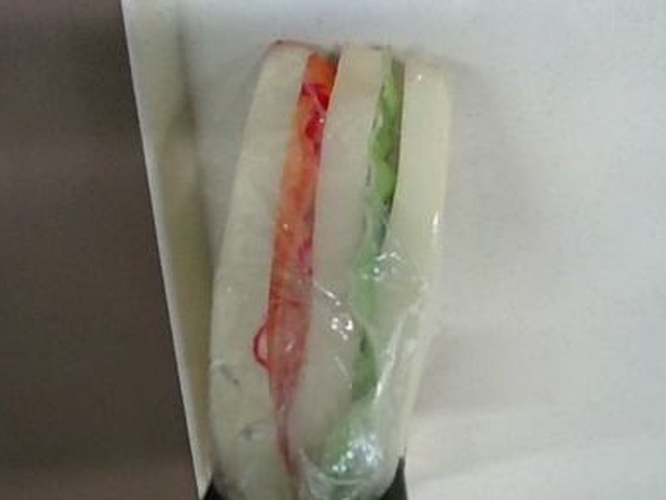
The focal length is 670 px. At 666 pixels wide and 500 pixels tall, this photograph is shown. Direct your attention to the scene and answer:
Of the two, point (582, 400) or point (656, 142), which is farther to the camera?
point (582, 400)

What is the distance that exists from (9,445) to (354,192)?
17.9 cm

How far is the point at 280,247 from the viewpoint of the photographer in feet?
0.446

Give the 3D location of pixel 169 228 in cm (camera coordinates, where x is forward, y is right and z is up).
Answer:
(20.4, -4.8, 0.6)

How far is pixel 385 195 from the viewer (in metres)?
0.141

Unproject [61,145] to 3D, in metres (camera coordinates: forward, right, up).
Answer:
(0.203, -0.078, 0.030)

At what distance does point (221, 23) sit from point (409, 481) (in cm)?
16.2

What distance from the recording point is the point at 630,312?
0.206 metres

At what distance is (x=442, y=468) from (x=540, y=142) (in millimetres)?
120

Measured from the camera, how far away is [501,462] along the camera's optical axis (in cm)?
23.2

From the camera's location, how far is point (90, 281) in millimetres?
219

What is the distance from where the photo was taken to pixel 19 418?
0.240 metres

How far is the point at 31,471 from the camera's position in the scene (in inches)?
9.80

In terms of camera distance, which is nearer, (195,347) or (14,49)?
(14,49)

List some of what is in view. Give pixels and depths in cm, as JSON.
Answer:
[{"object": "sandwich", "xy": [332, 304], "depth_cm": 13.1}]

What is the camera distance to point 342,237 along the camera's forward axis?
135mm

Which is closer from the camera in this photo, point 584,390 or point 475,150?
point 475,150

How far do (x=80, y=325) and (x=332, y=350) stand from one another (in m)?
0.126
